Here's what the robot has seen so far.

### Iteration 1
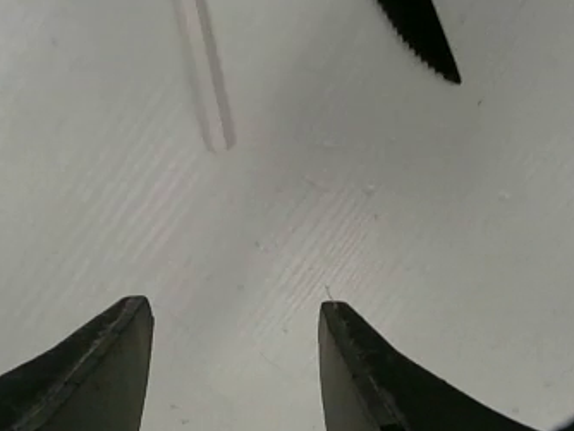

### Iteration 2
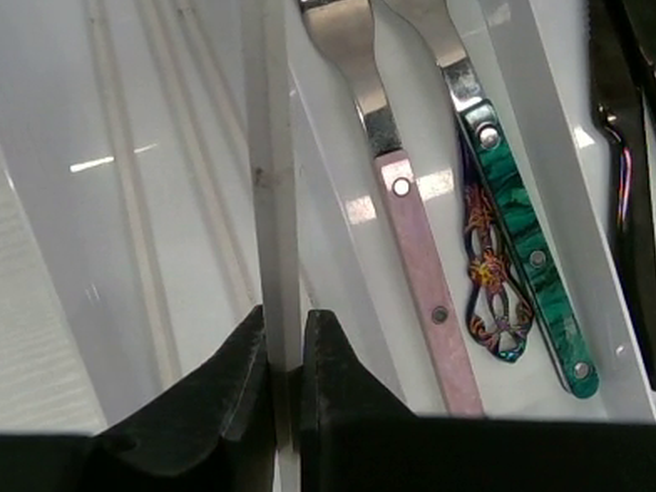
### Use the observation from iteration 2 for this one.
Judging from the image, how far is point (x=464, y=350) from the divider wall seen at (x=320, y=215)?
69 mm.

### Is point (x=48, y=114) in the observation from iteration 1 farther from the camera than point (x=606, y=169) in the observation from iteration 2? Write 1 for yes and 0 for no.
0

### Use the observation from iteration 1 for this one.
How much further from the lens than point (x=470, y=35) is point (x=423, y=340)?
37 mm.

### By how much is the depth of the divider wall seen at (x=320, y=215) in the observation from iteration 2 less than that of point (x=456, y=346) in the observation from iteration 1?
39 mm.

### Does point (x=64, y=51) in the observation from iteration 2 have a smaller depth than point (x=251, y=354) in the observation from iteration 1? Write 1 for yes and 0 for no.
1

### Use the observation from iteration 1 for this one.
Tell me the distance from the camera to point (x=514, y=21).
222 mm.

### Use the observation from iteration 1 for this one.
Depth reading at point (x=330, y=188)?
231 mm.

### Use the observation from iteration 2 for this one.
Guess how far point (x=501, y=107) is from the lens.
231 mm.

